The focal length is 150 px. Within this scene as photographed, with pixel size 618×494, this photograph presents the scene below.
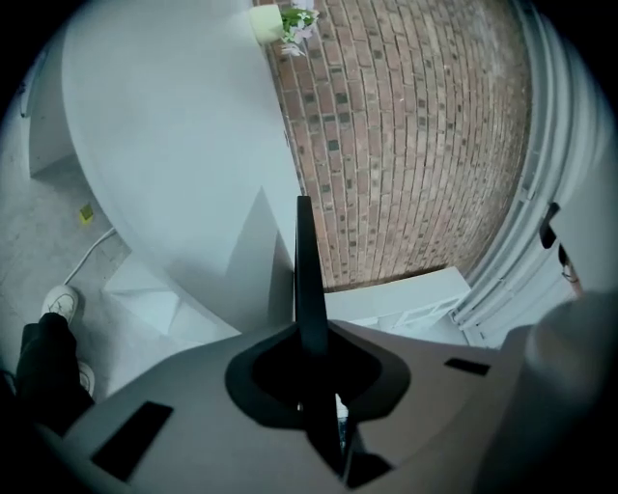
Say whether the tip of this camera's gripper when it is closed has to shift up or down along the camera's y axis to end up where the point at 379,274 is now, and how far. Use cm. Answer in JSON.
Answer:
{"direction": "down", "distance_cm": 15.7}

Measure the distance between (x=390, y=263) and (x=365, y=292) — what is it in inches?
11.10

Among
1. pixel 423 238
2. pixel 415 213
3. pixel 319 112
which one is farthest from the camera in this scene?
pixel 423 238

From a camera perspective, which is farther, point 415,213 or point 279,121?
point 415,213

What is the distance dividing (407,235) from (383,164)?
0.485m

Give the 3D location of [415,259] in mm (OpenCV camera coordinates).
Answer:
(809, 88, 948)

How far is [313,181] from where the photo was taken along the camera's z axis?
608 millimetres

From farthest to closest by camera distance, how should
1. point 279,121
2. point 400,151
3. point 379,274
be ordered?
point 379,274 > point 400,151 > point 279,121

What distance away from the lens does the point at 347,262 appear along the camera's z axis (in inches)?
37.48

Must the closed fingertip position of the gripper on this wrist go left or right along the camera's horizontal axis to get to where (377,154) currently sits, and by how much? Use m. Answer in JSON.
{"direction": "right", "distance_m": 0.286}

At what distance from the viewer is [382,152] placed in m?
0.517

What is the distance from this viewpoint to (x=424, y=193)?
0.623 m

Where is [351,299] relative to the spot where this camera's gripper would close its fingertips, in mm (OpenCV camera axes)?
(300, 324, 882)

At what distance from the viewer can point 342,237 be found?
2.678 ft

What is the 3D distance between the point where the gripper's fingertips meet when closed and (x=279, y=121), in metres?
0.522

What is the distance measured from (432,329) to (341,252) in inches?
78.34

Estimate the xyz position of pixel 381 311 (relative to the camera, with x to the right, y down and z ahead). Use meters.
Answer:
(0.496, 0.431, 0.873)

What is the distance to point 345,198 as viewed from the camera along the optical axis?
0.661 m

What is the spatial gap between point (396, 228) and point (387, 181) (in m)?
0.297

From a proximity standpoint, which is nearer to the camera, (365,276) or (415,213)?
(415,213)

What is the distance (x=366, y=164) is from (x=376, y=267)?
2.353 ft

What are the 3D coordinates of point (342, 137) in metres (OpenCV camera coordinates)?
(0.135, -0.437, 0.487)

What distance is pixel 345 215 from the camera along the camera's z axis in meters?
0.722

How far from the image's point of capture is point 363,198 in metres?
0.659

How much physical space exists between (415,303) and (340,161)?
1015 mm

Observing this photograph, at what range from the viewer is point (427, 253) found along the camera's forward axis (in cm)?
91.4
